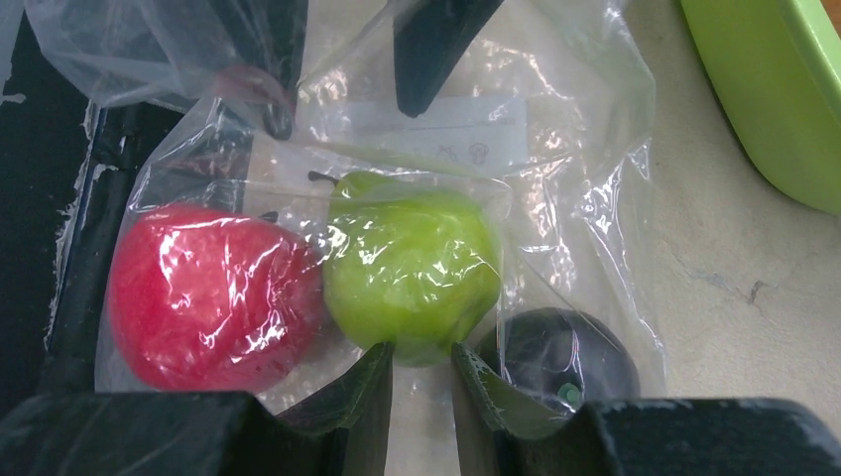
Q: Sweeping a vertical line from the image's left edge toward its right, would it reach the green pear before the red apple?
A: No.
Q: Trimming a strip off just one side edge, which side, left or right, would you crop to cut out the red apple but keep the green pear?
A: Left.
